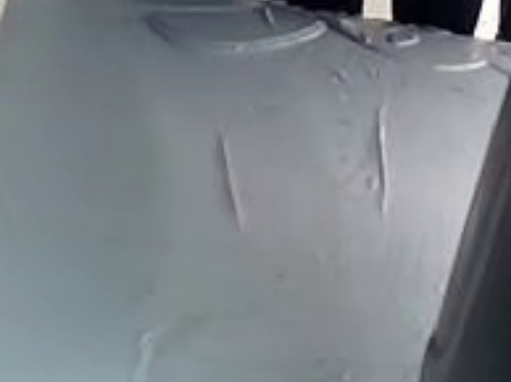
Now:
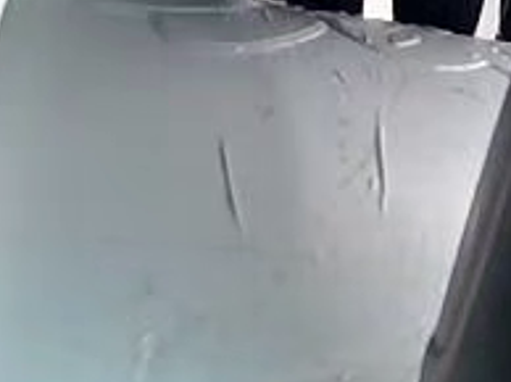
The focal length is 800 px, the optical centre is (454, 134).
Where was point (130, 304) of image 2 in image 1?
moved
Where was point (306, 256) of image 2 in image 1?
moved
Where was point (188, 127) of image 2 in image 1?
moved
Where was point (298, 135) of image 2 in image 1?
moved
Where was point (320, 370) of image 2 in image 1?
moved
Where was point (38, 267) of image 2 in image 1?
moved
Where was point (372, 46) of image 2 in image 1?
moved
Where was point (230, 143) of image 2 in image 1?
moved
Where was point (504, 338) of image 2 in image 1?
on the gripper
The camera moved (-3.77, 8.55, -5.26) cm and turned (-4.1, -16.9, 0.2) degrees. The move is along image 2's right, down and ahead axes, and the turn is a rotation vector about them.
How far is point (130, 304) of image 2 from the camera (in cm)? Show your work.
Match in image 1: it moved, so can't triangulate
Estimated depth ≈ 8.4 cm
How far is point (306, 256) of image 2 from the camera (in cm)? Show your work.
Match in image 1: it moved, so can't triangulate
Estimated depth ≈ 9.1 cm
